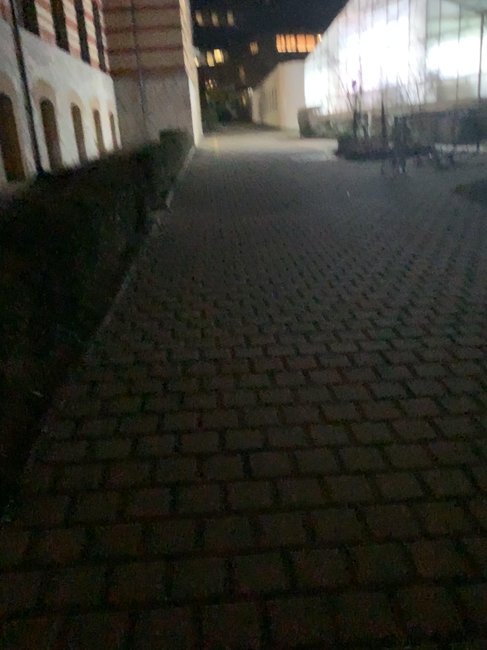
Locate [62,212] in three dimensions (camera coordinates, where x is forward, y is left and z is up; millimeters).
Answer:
(4082, 1276, 790)

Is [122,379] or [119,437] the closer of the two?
[119,437]

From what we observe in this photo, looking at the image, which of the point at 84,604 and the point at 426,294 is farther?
the point at 426,294

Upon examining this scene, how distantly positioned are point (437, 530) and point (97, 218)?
12.4 feet

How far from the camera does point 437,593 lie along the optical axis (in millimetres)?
1793

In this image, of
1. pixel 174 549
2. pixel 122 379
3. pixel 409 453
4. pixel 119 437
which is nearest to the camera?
pixel 174 549

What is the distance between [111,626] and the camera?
1719 mm

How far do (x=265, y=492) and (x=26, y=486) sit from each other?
0.97 m

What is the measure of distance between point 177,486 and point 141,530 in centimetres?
27

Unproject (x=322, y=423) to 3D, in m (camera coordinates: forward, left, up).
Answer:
(2.76, -0.38, -0.47)

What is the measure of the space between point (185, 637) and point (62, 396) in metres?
1.72

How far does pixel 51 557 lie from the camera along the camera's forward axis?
6.57 ft

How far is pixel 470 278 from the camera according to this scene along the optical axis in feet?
15.8

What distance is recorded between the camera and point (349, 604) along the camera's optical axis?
1769mm

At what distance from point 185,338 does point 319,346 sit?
902 mm

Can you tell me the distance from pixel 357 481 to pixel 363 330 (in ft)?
5.47

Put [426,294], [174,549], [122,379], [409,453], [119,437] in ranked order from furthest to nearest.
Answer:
[426,294], [122,379], [119,437], [409,453], [174,549]

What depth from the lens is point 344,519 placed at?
2.12 metres

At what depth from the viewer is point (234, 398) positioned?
3.03 m

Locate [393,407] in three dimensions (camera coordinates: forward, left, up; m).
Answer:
(2.87, -0.75, -0.41)

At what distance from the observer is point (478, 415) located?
9.04 feet

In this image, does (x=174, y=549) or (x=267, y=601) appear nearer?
(x=267, y=601)

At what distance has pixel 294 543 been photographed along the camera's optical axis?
2.01m
